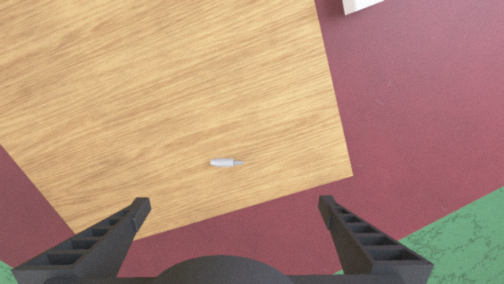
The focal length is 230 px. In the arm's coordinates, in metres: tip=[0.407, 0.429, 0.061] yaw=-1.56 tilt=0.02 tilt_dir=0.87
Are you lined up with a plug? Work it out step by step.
Plug: at (225, 162)
Going straight down, the gripper lands at: (242, 135)
Gap right in the image ≈ -0.019 m
Gap up in the image ≈ -0.027 m
Image right, in the arm's axes = (cos(yaw), sin(yaw)) = (cos(-1.56), sin(-1.56)) = (0.011, -1.000)
Image up, in the arm's axes = (-sin(yaw), cos(yaw)) = (1.000, 0.011)
Move = gap right · image right + gap up · image up = -0.019 · (0.011, -1.000) + (-0.027) · (1.000, 0.011) = (-0.027, 0.019) m
New position = tip + move = (0.407, 0.429) + (-0.027, 0.019) = (0.380, 0.448) m
Length of the move = √((-0.027)² + 0.019²) = 0.033 m
Lined up (within 0.02 m)? 0.033 ≥ 0.02, so no
